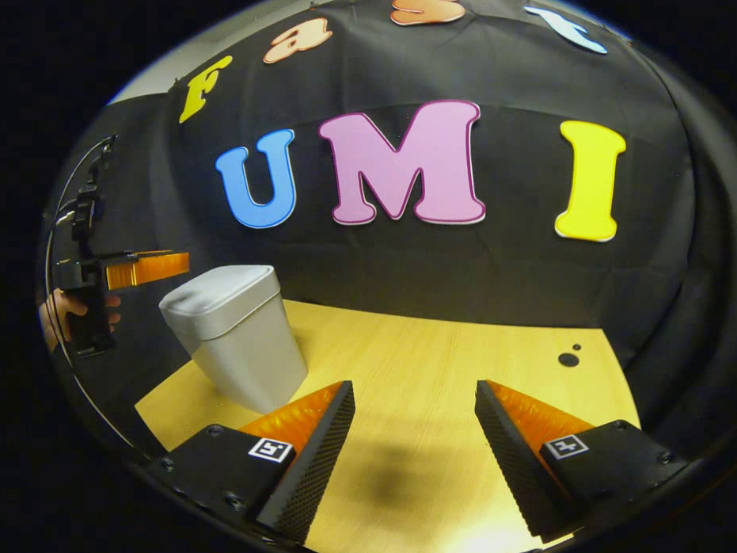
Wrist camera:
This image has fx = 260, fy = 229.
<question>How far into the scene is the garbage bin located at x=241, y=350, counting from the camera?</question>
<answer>about 377mm</answer>
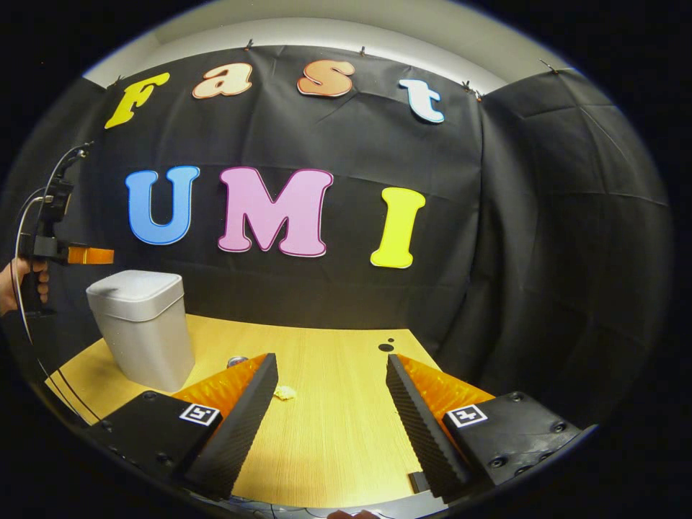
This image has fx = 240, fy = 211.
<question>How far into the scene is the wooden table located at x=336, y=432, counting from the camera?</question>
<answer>about 367mm</answer>
